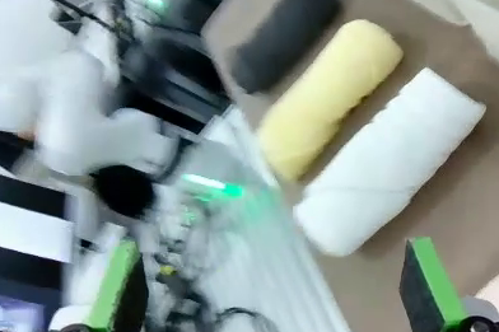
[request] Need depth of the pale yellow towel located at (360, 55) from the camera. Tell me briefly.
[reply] Roughly 52.6 cm.
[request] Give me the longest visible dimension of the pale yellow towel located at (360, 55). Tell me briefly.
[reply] Roughly 21.5 cm at its longest.
